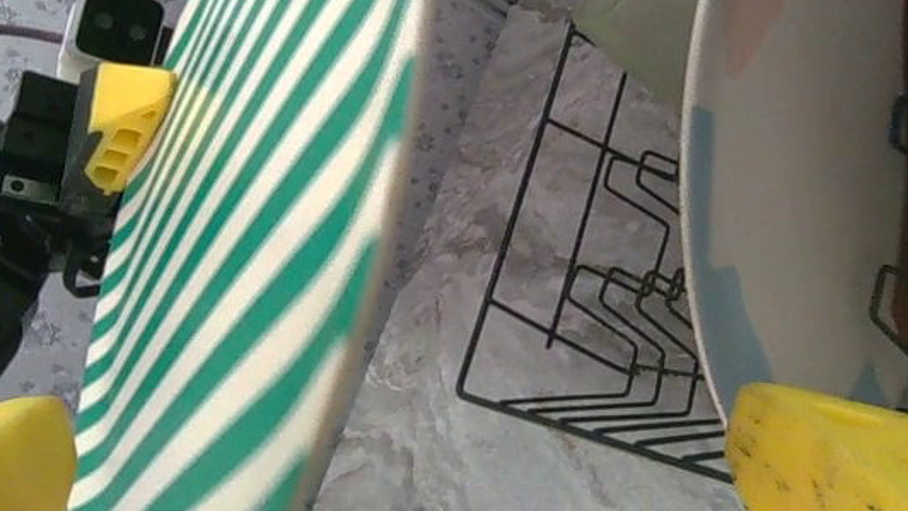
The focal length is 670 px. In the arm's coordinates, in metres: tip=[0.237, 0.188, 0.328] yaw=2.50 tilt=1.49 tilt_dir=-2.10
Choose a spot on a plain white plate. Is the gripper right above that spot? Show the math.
Plain white plate: pixel (801, 135)
Spot straight below the gripper: (400, 422)
Error right in the image ≈ 0.053 m
Error up in the image ≈ 0.133 m
Image right, in the arm's axes = (cos(yaw), sin(yaw)) = (cos(2.50), sin(2.50)) = (-0.801, 0.598)
Image up, in the arm's axes = (-sin(yaw), cos(yaw)) = (-0.598, -0.801)
Move = error right × image right + error up × image up = 0.053 × (-0.801, 0.598) + 0.133 × (-0.598, -0.801) = (-0.122, -0.075) m
Target = tip + move = (0.237, 0.188) + (-0.122, -0.075) = (0.115, 0.113) m
Distance to move = √((-0.122)² + (-0.075)²) = 0.143 m
Lined up (within 0.02 m)? 0.143 ≥ 0.02, so no
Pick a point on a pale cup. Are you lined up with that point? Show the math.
Pale cup: pixel (639, 16)
Spot straight below the gripper: (400, 422)
Error right in the image ≈ 0.033 m
Error up in the image ≈ 0.362 m
Image right, in the arm's axes = (cos(yaw), sin(yaw)) = (cos(2.50), sin(2.50)) = (-0.801, 0.598)
Image up, in the arm's axes = (-sin(yaw), cos(yaw)) = (-0.598, -0.801)
Move = error right × image right + error up × image up = 0.033 × (-0.801, 0.598) + 0.362 × (-0.598, -0.801) = (-0.243, -0.270) m
Target = tip + move = (0.237, 0.188) + (-0.243, -0.270) = (-0.006, -0.082) m
Distance to move = √((-0.243)² + (-0.270)²) = 0.363 m
Lined up (within 0.02 m)? 0.363 ≥ 0.02, so no
